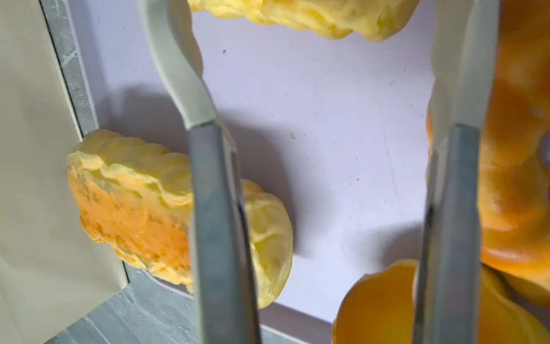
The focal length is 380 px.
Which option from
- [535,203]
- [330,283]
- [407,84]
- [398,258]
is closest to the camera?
[535,203]

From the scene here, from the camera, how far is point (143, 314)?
344 millimetres

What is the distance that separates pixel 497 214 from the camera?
0.379ft

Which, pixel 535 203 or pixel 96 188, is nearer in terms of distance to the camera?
pixel 535 203

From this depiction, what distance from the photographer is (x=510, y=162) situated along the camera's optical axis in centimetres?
11.1

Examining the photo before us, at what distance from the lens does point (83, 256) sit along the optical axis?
0.312 metres

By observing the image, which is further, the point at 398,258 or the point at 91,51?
the point at 91,51

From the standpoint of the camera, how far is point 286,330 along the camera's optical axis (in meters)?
0.222

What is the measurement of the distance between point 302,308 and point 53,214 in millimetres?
189

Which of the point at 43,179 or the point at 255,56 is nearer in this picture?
the point at 255,56

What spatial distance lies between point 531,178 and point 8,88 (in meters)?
0.296

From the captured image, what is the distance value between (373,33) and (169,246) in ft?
0.449

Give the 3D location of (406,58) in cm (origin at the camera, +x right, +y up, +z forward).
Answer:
(5.2, 4.1, 14.3)

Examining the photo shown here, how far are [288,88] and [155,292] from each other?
21.2cm

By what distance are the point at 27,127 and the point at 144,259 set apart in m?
0.131

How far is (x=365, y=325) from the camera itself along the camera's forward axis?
5.84 inches

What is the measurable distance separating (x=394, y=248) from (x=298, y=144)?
0.065 metres

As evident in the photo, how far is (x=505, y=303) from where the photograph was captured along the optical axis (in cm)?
11.7

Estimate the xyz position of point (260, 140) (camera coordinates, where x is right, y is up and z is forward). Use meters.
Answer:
(-0.005, 0.015, 0.200)

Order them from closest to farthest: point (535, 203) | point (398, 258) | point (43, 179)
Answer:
1. point (535, 203)
2. point (398, 258)
3. point (43, 179)

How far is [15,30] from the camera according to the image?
0.272 m

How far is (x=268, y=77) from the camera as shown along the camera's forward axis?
0.606 feet

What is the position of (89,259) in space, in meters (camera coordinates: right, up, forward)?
(-0.136, -0.062, 0.316)
